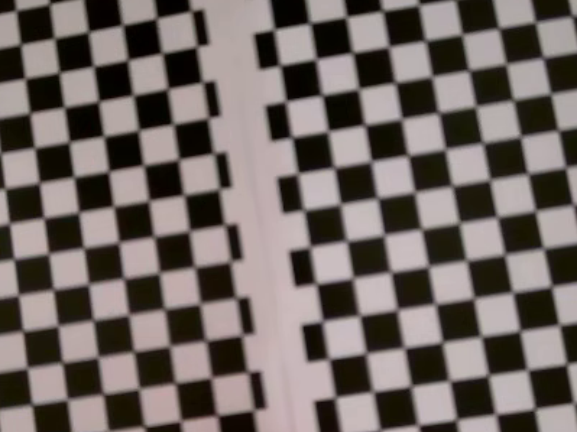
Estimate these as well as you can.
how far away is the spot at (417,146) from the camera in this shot Approximately 3.5 inches.
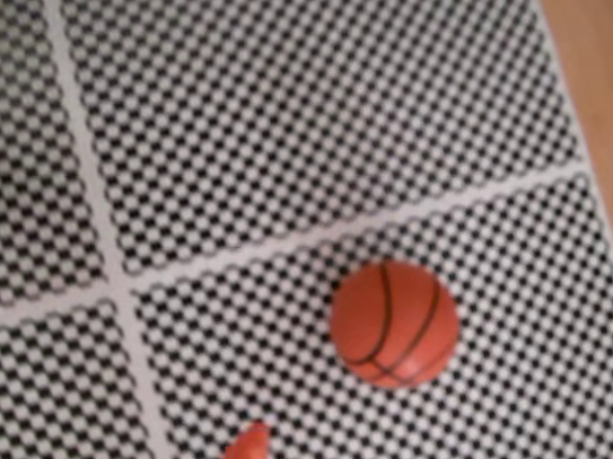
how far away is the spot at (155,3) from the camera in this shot Approximately 8.0 inches.
